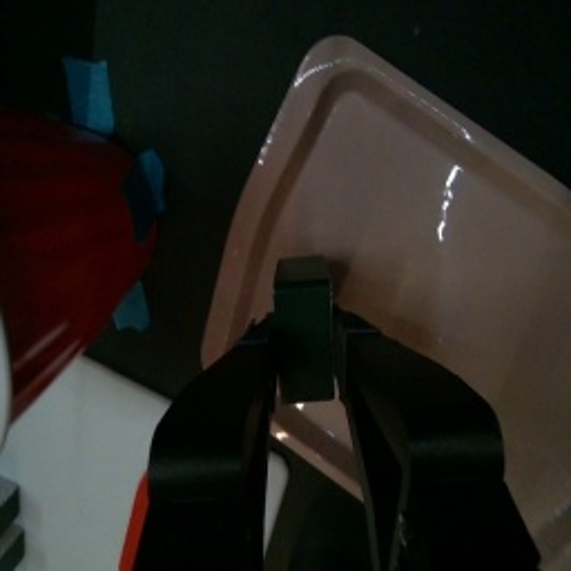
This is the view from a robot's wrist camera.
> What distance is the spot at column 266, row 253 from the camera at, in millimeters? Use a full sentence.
From the lens, the spot at column 266, row 253 is about 176 mm away.
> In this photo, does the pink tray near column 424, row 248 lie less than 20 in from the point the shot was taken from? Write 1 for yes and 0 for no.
1
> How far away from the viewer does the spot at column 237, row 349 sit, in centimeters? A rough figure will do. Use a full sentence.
The distance between the lens and the spot at column 237, row 349 is 11 cm.
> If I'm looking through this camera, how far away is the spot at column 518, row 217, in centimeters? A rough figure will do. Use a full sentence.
The depth of the spot at column 518, row 217 is 15 cm.
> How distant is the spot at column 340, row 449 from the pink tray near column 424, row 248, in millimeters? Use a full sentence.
The 3D distance between the pink tray near column 424, row 248 and the spot at column 340, row 449 comes to 90 mm.
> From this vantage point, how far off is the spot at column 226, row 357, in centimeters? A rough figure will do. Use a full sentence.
From where the picture was taken, the spot at column 226, row 357 is about 10 cm away.
